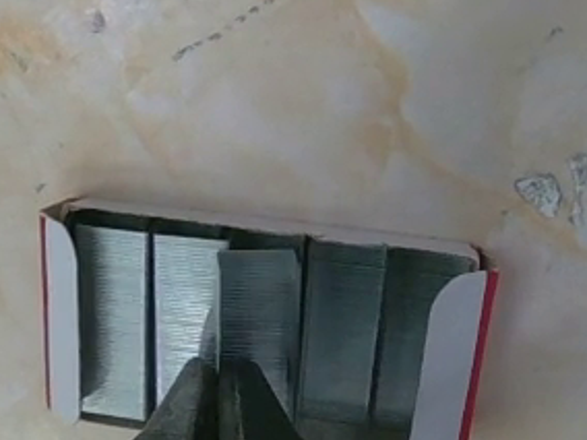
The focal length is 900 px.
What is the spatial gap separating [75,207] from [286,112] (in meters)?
0.04

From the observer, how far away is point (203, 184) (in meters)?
0.15

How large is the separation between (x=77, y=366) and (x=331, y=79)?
6.6 centimetres

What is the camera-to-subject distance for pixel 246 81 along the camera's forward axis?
0.14 meters

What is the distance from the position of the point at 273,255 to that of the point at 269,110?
23 millimetres

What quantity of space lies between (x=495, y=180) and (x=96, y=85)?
6.5 cm

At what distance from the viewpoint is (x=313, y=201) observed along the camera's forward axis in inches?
5.76

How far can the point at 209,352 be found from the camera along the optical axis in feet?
0.48

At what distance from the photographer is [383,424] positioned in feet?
0.49

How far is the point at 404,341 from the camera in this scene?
0.14 m

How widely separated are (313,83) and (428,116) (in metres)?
0.02

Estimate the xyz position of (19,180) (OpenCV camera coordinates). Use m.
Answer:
(-0.047, -0.007, 0.152)

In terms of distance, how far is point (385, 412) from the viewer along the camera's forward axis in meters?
0.15

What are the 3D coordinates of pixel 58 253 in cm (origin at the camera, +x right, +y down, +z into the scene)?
(-4.0, 0.6, 15.0)

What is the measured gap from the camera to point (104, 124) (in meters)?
0.15

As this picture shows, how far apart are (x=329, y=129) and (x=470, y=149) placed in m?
0.02

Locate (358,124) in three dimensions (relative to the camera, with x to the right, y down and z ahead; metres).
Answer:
(0.010, -0.015, 0.140)

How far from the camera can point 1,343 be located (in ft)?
0.54
